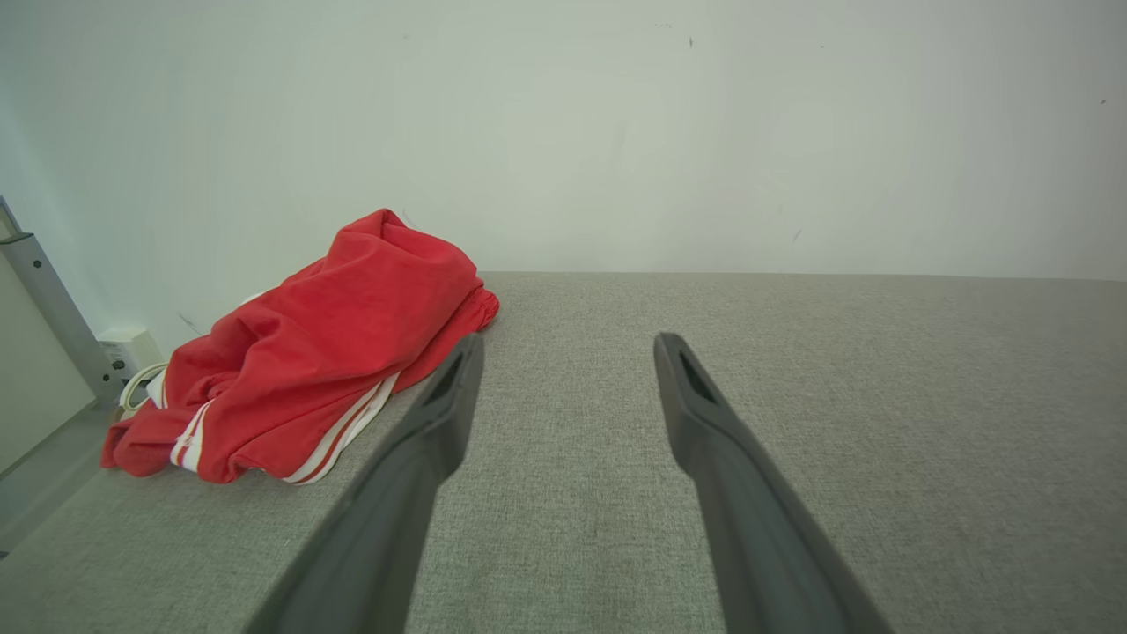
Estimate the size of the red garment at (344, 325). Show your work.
Physical span ≈ 18.8 cm
Endpoints: (189, 468), (439, 239)
Apparent span = √((439 − 189)² + (468 − 239)²) = 339 px
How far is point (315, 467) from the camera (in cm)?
22.5
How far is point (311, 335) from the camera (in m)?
0.239
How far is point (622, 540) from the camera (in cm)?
19.3
